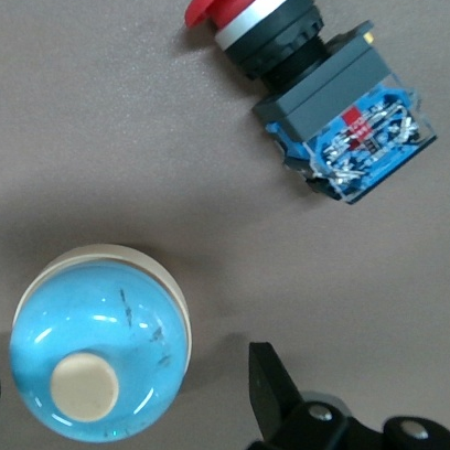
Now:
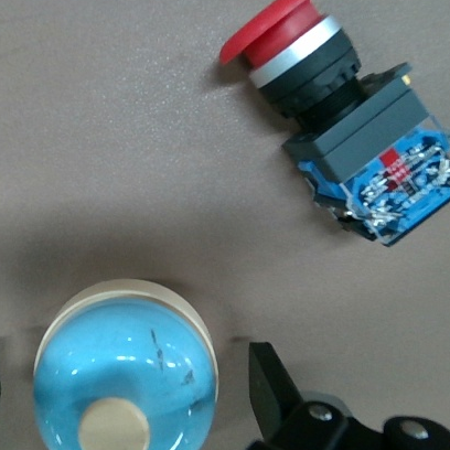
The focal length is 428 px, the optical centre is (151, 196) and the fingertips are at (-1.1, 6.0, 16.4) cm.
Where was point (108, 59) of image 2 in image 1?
[77, 25]
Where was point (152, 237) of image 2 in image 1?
[126, 203]
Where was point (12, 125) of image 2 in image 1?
out of view
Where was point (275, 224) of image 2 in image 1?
[246, 188]
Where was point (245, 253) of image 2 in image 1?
[218, 217]
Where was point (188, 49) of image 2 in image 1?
[156, 14]
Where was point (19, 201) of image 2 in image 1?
out of view
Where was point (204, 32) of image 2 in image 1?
out of view
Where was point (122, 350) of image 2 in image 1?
[92, 310]
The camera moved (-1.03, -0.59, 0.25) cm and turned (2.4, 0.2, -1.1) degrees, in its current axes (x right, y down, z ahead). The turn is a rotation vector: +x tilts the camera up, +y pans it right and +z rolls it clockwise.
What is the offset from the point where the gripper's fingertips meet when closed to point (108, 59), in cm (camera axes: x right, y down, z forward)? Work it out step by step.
In image 1: (77, 25)
Lens distortion: small
With the camera's turn undone = (77, 25) rotated by (-2.4, -0.2, 1.1) degrees = (80, 44)
Disparity in x = 80 - 108 = -28 px
Pixels from centre = 80 - 151 = -71 px
Depth = (focal length × move right - pixels from centre × move ahead) / disparity = (428 × (-1.03) - (-71) × 0.25) / (-28) = (-440.84 - (-17.75)) / (-28) = -423.09 / (-28) = 15.1 cm
Right of the camera = (x - centre x) × depth / focal length = (108 - 151) × 15.1 / 428 = -1.5 cm
Down from the camera = (y - centre y) × depth / focal length = (59 - 196) × 15.1 / 428 = -4.8 cm
From the fingertips = (right, down, depth) - fingertips = (-1.5, -4.8, 15.1) - (-1.1, 6.0, 16.4) = (-0.4, -10.8, -1.3) cm
Between the fingers? no
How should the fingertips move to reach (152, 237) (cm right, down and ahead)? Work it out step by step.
In image 1: (126, 203)
Lens distortion: small
With the camera's turn undone = (126, 203) rotated by (-2.4, -0.2, 1.1) degrees = (124, 220)
Disparity in x = 124 - 152 = -28 px
Pixels from centre = 124 - 151 = -27 px
Depth = (focal length × move right - pixels from centre × move ahead) / disparity = (428 × (-1.03) - (-27) × 0.25) / (-28) = (-440.84 - (-6.75)) / (-28) = -434.09 / (-28) = 15.5 cm
Right of the camera = (x - centre x) × depth / focal length = (152 - 151) × 15.5 / 428 = 0.0 cm
Down from the camera = (y - centre y) × depth / focal length = (237 - 196) × 15.5 / 428 = 1.5 cm
From the fingertips = (right, down, depth) - fingertips = (0.0, 1.5, 15.5) - (-1.1, 6.0, 16.4) = (1.1, -4.5, -0.9) cm
Between the fingers? no
